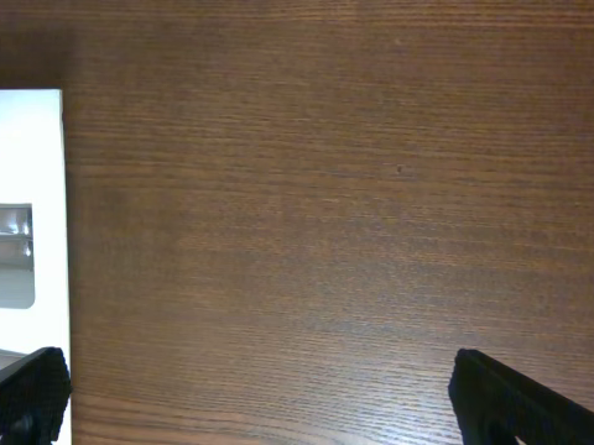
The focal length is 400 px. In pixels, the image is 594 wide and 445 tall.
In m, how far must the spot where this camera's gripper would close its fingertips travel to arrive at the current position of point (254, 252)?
0.159

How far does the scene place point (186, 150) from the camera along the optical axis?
0.246m

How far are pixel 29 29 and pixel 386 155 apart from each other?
24.0cm

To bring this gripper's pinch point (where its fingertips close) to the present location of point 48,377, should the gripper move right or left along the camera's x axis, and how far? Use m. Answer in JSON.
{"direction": "left", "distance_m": 0.044}

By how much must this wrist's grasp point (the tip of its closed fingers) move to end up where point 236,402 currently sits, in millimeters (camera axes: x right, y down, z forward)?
(-29, 82, 163)

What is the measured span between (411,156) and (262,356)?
0.508ft

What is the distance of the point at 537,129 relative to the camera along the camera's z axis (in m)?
0.251

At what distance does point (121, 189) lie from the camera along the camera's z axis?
24.6 cm

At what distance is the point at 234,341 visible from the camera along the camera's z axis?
25.5cm

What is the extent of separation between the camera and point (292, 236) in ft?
0.824

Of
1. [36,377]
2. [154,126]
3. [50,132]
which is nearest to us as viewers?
[36,377]

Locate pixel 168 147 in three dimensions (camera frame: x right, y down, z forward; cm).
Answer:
(-8.1, -4.7, 24.5)

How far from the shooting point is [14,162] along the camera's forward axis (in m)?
0.238

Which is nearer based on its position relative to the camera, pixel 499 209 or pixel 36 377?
pixel 36 377

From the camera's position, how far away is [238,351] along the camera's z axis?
10.05 inches

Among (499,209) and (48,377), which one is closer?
(48,377)

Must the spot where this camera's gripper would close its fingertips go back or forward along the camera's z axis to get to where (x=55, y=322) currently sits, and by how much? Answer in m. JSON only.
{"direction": "forward", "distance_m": 0.105}

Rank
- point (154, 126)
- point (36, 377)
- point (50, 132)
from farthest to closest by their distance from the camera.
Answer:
1. point (154, 126)
2. point (50, 132)
3. point (36, 377)

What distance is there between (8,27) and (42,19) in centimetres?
2.4

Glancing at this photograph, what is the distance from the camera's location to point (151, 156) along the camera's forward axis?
0.805 feet

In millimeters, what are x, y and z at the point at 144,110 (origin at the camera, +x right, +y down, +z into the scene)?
(-96, -71, 244)

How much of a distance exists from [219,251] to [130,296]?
66 mm

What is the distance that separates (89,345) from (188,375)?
0.069 m

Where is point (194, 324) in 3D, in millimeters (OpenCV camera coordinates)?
(-66, 66, 253)

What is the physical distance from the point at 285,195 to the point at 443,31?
13.5 cm

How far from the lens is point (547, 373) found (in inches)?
10.28

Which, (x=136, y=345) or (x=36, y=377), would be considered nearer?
(x=36, y=377)
